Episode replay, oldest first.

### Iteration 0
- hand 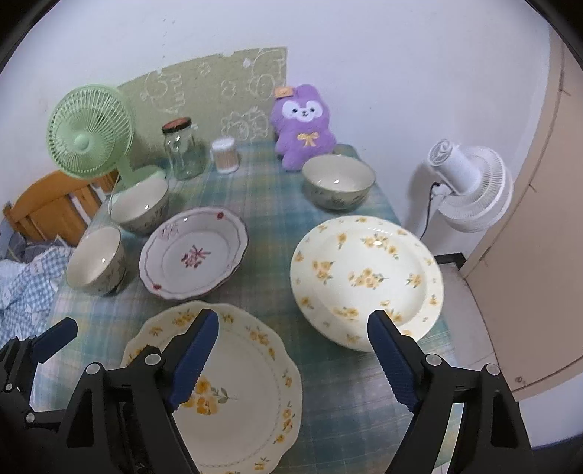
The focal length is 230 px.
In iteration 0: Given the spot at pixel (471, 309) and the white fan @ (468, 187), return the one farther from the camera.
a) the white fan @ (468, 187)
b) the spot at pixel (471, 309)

b


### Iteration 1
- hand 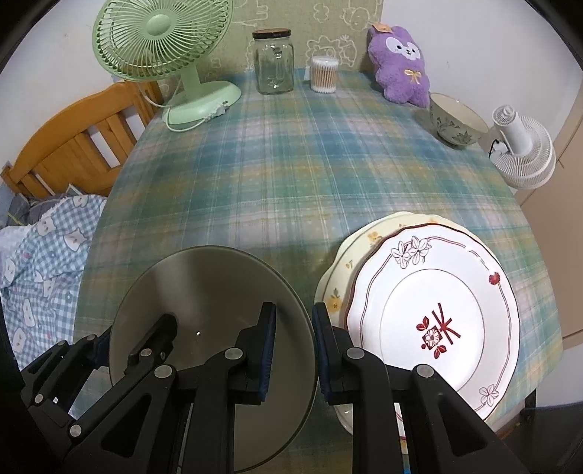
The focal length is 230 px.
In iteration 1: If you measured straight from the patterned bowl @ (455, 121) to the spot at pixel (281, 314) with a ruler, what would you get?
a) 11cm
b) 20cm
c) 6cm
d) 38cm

d

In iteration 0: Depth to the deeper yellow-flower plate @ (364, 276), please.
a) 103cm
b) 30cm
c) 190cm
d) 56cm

b


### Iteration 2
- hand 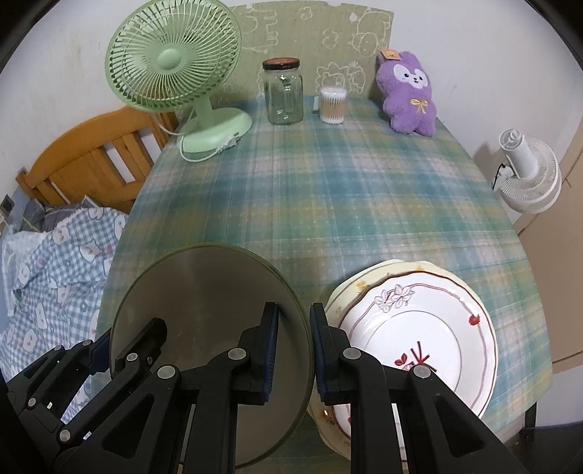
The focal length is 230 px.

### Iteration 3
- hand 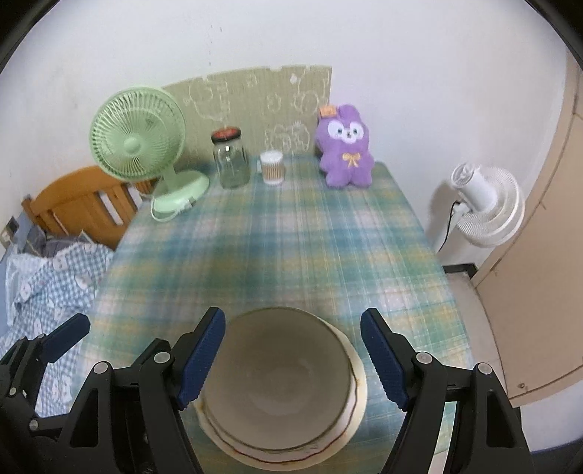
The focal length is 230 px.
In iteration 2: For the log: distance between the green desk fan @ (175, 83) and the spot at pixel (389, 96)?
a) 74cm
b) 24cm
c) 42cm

c

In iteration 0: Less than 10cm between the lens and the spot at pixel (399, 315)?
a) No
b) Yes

a

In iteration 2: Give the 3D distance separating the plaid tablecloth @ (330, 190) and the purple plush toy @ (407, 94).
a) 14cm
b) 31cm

b

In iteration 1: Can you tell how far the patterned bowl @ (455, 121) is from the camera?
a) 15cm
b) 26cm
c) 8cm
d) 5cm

b

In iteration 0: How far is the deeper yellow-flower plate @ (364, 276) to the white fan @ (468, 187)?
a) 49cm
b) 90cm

a

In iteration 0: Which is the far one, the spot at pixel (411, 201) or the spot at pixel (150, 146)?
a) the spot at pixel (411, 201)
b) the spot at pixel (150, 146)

a

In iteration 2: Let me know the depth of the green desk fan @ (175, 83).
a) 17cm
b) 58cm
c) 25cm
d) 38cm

c

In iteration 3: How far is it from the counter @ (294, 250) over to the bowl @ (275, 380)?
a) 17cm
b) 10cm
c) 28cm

c

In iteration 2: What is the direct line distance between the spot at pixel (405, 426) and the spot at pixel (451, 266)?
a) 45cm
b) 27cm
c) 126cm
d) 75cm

b

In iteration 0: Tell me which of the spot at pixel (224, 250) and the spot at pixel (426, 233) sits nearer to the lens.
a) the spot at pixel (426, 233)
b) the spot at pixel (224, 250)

b

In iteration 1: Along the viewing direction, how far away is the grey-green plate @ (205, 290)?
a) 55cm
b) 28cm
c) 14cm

c

